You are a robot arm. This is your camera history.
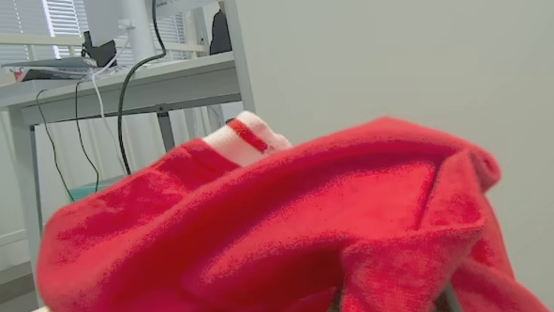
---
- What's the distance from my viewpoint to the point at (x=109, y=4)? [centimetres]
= 117.2
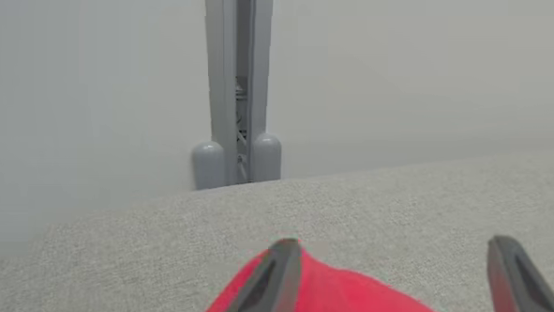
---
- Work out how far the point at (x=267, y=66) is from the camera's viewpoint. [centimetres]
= 62.6
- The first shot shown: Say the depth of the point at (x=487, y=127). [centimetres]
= 63.4
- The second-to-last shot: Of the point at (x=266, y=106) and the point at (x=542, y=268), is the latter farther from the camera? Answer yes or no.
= no
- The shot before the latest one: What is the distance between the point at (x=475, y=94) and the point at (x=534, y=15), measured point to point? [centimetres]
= 13.1
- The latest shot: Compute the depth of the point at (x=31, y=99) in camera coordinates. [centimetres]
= 56.6
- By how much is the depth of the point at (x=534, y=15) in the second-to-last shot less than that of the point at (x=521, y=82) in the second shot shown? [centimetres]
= 9.3
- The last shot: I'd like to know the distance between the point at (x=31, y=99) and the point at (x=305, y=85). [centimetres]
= 31.4
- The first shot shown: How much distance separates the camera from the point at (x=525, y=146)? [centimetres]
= 60.7
